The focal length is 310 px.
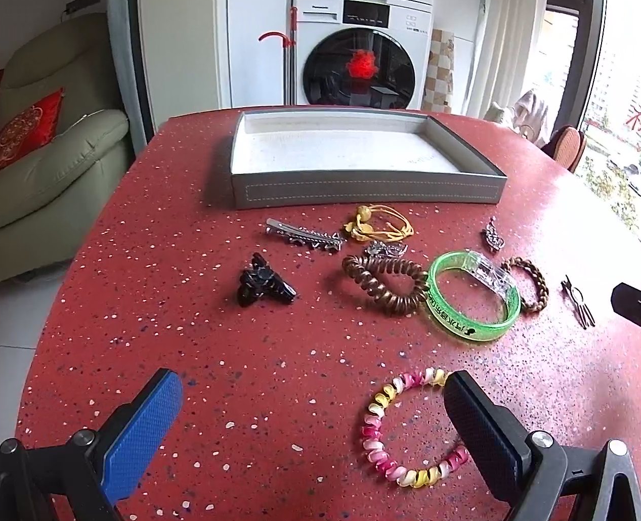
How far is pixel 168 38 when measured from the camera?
2.439ft

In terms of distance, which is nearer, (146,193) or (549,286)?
(549,286)

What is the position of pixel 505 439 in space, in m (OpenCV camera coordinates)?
(0.051, 0.047, 0.063)

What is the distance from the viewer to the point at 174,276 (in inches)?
8.56

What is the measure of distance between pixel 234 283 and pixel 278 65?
4.167 feet

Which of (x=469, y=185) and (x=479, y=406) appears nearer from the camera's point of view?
(x=479, y=406)

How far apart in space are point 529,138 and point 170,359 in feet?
3.83

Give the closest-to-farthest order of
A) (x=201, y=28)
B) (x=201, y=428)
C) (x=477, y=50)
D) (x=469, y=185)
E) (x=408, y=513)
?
(x=408, y=513) → (x=201, y=428) → (x=469, y=185) → (x=201, y=28) → (x=477, y=50)

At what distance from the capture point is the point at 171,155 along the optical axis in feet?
1.26

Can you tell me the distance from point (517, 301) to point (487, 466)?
0.16 metres

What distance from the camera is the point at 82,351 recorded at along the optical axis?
163mm

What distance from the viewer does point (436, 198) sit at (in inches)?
11.96

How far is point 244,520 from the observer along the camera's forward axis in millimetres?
104

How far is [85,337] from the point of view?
17.1 cm

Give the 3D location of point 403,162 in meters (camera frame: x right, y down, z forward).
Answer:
(0.103, -0.122, 0.364)

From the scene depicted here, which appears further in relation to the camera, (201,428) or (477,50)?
(477,50)

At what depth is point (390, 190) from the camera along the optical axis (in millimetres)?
291

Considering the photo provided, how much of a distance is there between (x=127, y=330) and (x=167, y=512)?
0.408 feet

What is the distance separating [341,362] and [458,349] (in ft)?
0.25

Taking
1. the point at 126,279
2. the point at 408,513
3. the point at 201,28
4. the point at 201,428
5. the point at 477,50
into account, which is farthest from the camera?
the point at 477,50

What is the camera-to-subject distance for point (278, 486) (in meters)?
0.12

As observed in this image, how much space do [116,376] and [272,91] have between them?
4.440 feet

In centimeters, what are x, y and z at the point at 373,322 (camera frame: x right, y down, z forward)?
(3.4, 3.9, 19.4)
